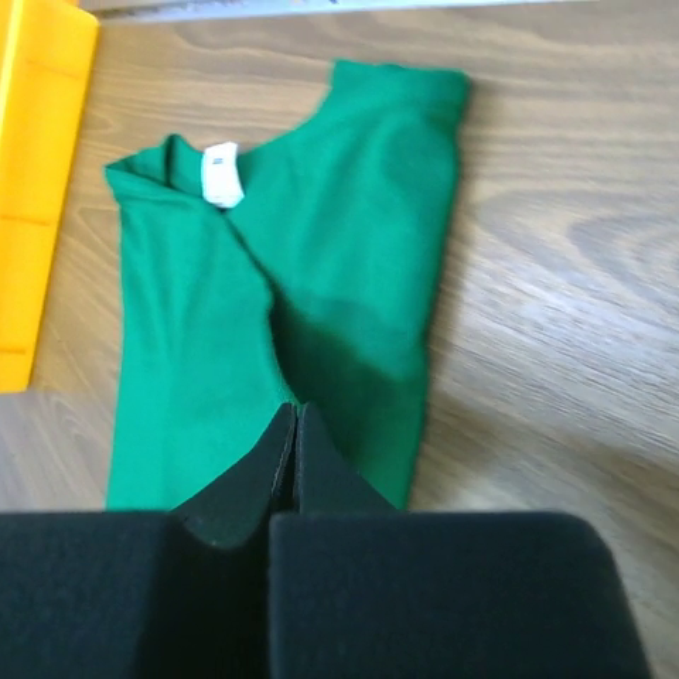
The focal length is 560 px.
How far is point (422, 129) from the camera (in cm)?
17.7
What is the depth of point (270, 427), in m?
0.12
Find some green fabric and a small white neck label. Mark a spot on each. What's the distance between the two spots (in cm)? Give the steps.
Green fabric: pixel (296, 293), depth ≈ 22.7 cm
Small white neck label: pixel (221, 183), depth ≈ 27.1 cm
Difference across the image ≈ 6.9 cm
Depth difference = 27.1 - 22.7 = 4.4 cm
Straight-line distance = √(difference across the image² + depth difference²) = √(6.9² + 4.4²) = 8.2 cm
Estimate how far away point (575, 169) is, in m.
0.16
